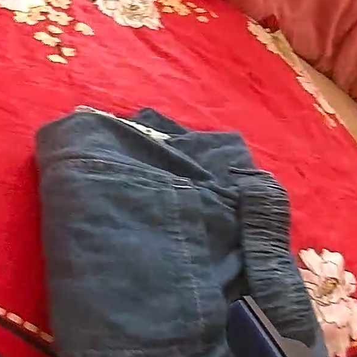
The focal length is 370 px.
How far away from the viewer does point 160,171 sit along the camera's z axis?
0.20 metres

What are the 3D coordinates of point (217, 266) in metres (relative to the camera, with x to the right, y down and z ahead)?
(0.022, 0.044, 0.190)

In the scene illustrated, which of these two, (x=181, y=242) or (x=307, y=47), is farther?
(x=307, y=47)

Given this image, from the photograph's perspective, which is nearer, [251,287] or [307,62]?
[251,287]

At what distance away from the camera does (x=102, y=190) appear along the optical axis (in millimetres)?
174

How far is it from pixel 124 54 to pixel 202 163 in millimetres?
166

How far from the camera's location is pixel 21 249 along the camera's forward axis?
0.18m

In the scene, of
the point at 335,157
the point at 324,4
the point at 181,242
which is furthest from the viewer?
the point at 324,4

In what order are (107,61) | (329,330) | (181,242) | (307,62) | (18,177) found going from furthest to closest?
(307,62)
(107,61)
(329,330)
(18,177)
(181,242)

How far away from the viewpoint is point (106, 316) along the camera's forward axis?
0.15m

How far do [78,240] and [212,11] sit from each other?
21.53 inches

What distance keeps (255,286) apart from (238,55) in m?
0.42

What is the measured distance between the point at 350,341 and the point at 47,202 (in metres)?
0.27

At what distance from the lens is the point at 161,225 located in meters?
0.18

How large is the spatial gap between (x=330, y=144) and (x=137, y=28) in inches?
11.65

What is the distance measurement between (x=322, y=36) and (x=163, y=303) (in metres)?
0.75

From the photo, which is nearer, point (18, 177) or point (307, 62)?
point (18, 177)

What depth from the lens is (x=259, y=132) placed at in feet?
1.36

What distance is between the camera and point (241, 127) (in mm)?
399

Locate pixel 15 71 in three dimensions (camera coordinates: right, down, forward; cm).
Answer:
(-12.3, -8.7, 26.5)

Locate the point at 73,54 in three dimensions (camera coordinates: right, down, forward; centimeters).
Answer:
(-9.1, -11.6, 32.2)

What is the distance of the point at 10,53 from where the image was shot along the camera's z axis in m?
0.28

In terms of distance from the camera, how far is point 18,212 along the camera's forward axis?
0.19 m
